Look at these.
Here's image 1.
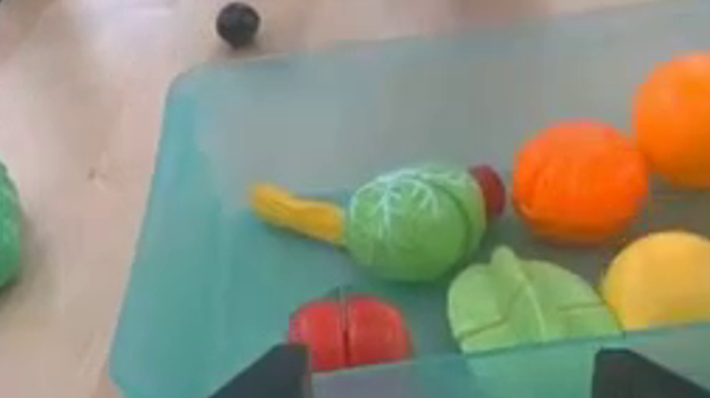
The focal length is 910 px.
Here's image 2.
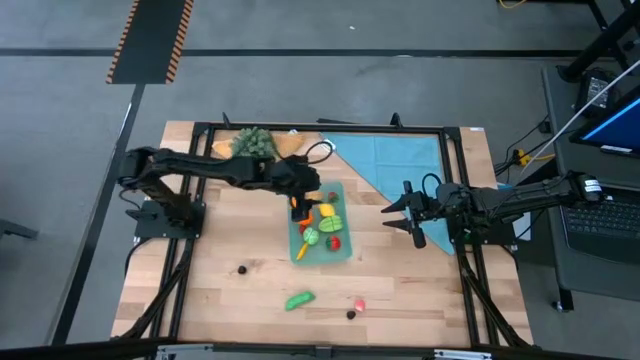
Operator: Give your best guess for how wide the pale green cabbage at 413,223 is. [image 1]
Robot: 2.1 in
